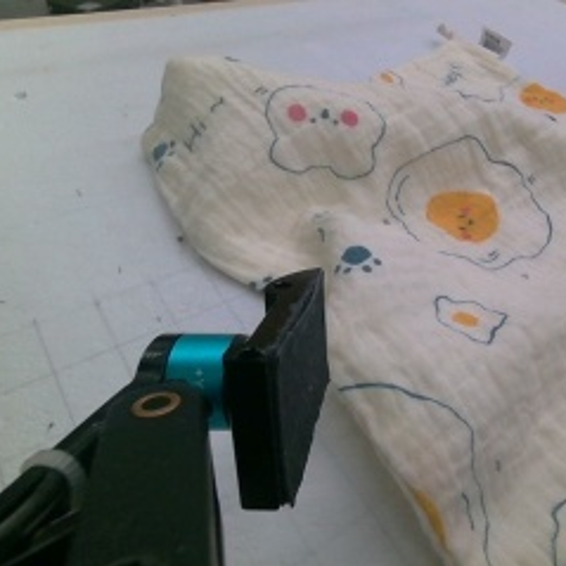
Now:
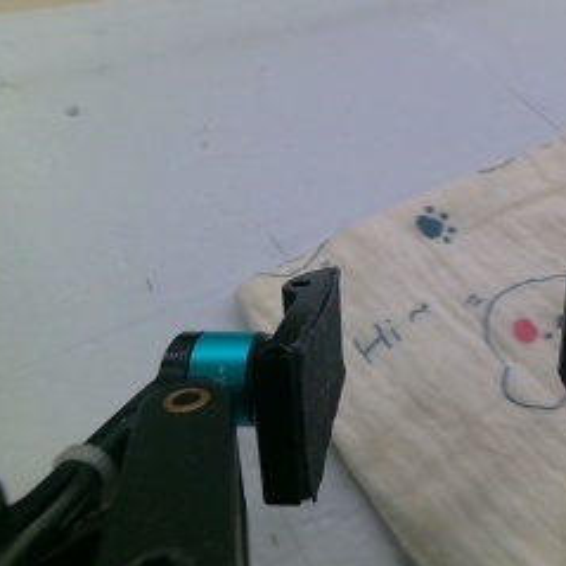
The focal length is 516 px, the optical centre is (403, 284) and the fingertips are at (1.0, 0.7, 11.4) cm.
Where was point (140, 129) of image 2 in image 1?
[75, 106]
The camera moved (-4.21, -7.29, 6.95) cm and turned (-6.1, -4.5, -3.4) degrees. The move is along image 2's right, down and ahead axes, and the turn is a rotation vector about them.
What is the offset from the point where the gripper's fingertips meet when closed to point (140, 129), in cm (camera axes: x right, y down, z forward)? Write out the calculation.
Same point in image 1: (75, 106)
Lens distortion: small
Without the rotation = (75, 106) rotated by (6.1, 4.5, 3.4) degrees = (129, 33)
Shift in y = 33 − 129 = -96 px
Pixels from centre = 33 − 284 = -251 px
Depth = (focal length × move down − pixels from centre × move ahead) / shift = (516 × (-7.29) − (-251) × 6.95) / (-96) = (-3761.64 − (-1744.45)) / (-96) = -2017.19 / (-96) = 21.0 cm
Right of the camera = (x − centre x) × depth / focal length = (140 − 403) × 21.0 / 516 = -10.7 cm
Down from the camera = (y − centre y) × depth / focal length = (129 − 284) × 21.0 / 516 = -6.3 cm
From the fingertips = (right, down, depth) − fingertips = (-10.7, -6.3, 21.0) − (1.0, 0.7, 11.4) = (-11.7, -7.0, 9.6) cm
Would closing now pinch that exact spot? no
